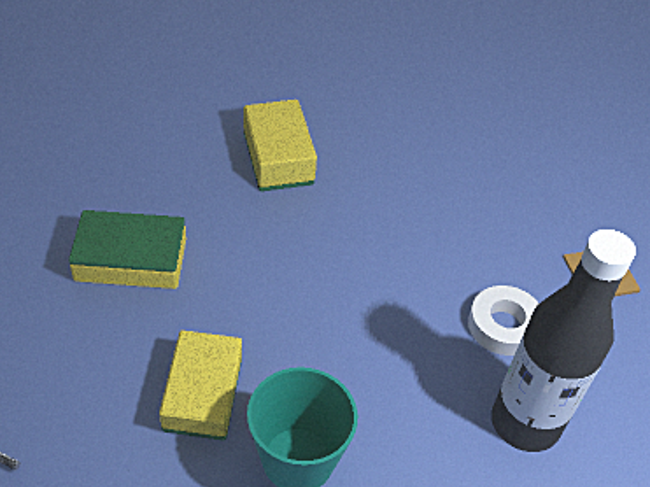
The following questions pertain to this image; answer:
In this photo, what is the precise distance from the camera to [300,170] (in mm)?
932

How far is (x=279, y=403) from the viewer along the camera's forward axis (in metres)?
0.736

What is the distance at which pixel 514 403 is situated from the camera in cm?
73.8

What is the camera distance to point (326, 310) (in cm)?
85.1

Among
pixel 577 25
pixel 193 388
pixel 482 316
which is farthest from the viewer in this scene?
pixel 577 25

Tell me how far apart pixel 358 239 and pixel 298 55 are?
290 millimetres

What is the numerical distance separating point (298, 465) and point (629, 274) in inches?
16.11

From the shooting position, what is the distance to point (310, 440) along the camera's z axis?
0.758 m

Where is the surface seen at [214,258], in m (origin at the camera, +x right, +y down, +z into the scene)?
(-0.108, 0.015, 0.882)

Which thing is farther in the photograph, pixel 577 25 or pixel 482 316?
pixel 577 25

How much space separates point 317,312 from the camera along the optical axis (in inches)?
33.41

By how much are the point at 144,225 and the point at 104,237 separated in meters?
0.040

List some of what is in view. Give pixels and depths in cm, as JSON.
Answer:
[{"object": "cup", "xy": [302, 426], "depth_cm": 76.2}, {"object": "sponge", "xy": [128, 249], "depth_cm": 84.0}, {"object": "bottle", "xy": [563, 347], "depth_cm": 66.4}]

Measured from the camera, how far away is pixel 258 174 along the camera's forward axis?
0.929 meters

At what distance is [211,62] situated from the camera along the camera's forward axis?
1.071 m

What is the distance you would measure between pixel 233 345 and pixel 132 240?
0.501ft

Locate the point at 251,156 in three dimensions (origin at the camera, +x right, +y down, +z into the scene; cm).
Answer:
(-7.8, -9.1, 96.2)
